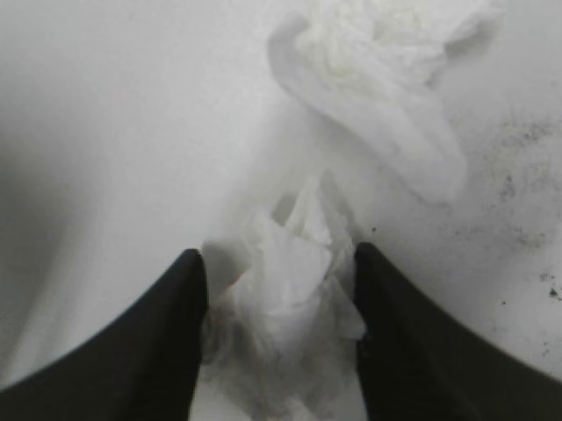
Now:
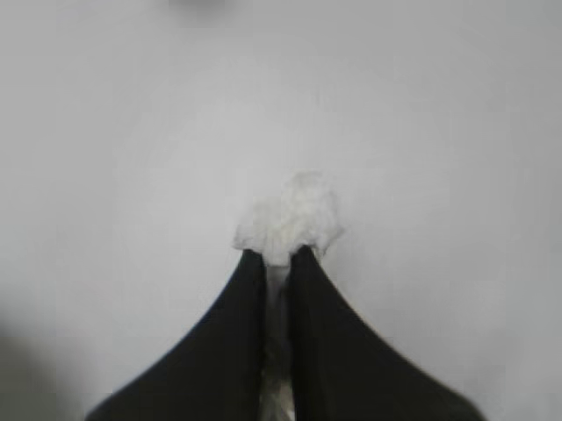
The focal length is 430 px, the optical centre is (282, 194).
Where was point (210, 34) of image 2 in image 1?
out of view
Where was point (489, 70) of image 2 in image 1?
out of view
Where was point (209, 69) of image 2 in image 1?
out of view
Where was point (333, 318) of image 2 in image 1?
on the gripper
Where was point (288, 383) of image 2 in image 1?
moved
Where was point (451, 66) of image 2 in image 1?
out of view
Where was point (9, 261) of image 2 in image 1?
out of view
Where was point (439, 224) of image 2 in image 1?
out of view
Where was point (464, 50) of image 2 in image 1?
out of view
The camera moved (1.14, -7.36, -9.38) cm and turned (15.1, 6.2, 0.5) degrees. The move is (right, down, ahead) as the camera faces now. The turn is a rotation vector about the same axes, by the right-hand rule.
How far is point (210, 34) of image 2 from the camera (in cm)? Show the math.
Match in image 1: out of view, so can't triangulate
Depth ~ 20.5 cm
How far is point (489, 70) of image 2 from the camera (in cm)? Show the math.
Match in image 1: out of view, so can't triangulate
Depth ~ 20.1 cm
